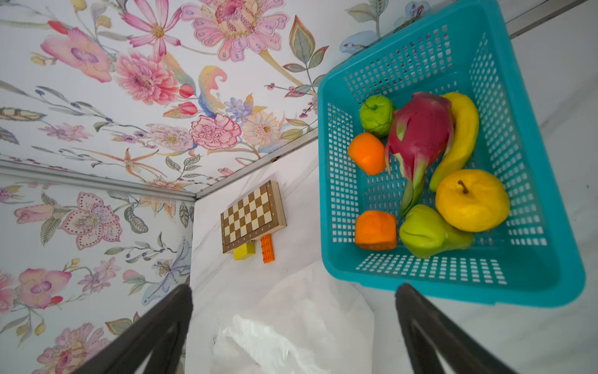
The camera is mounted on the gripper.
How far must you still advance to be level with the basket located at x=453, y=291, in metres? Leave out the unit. 0.089
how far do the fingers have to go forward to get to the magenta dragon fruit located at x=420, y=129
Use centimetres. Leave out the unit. 23.9
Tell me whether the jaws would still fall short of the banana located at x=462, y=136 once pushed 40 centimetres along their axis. no
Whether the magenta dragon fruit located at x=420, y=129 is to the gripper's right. yes
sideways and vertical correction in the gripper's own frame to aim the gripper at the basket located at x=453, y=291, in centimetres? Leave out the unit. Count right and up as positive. (+18.2, -12.2)
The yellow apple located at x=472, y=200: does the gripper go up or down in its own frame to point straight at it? down
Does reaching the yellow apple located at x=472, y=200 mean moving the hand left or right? right
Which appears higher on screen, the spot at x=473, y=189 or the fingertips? the spot at x=473, y=189
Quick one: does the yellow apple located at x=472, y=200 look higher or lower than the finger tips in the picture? higher
